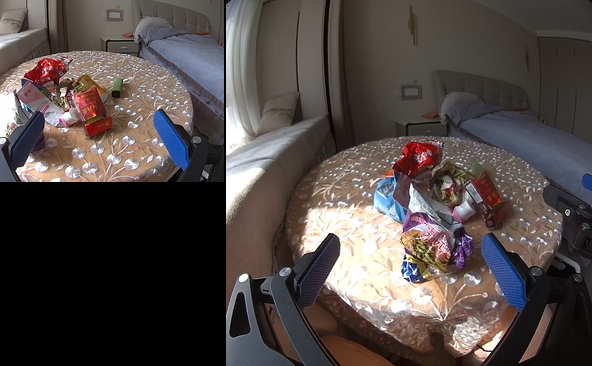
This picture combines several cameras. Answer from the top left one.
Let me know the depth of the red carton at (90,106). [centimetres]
25.0 centimetres

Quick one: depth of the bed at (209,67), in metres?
0.800 metres

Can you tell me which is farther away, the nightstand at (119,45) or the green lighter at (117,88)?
the nightstand

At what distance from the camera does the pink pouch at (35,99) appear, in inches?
10.7 inches

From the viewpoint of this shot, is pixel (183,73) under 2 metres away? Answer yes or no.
yes

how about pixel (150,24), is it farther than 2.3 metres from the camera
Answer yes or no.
no

